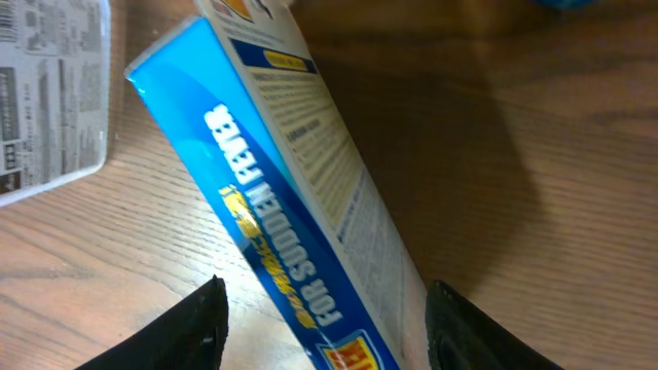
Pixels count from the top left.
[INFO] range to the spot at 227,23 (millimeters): 81
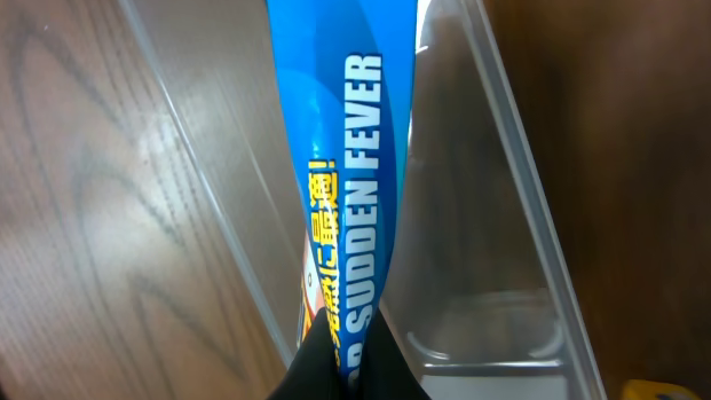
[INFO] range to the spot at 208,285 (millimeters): 272
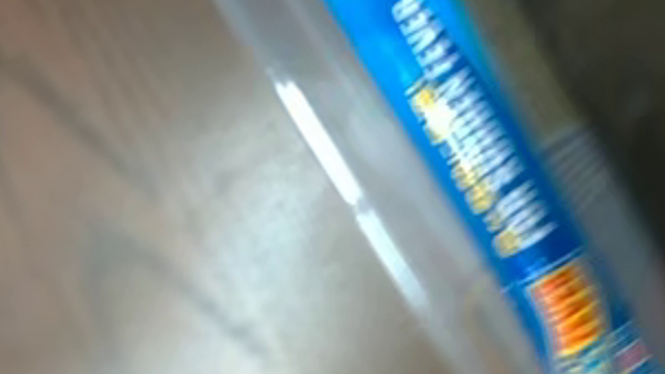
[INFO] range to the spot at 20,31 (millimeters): 335
